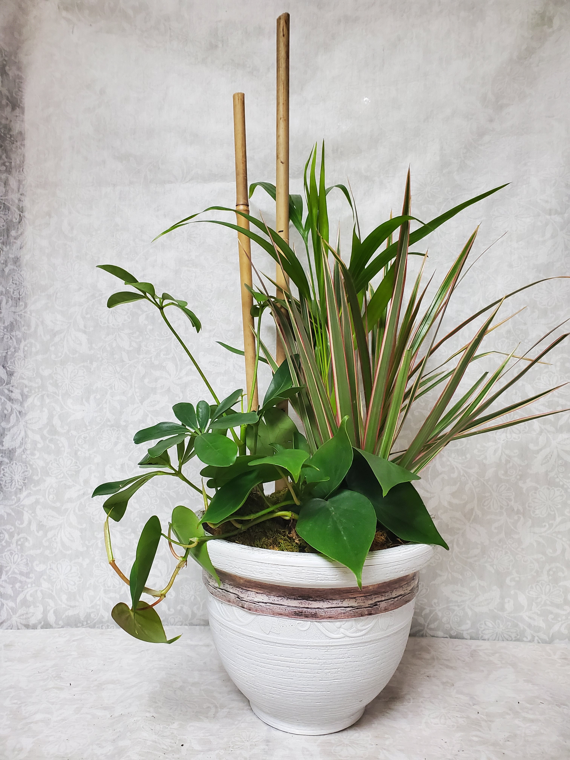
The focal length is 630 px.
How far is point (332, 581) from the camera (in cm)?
54.9
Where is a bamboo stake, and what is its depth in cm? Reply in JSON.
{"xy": [283, 172], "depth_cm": 73.1}
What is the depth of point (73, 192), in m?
0.892
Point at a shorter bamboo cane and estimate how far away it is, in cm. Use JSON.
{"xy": [245, 241], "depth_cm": 73.3}
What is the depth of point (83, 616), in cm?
88.6
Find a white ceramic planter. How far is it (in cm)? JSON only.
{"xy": [312, 629], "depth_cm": 56.8}
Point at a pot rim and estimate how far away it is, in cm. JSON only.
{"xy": [316, 565], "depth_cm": 54.6}
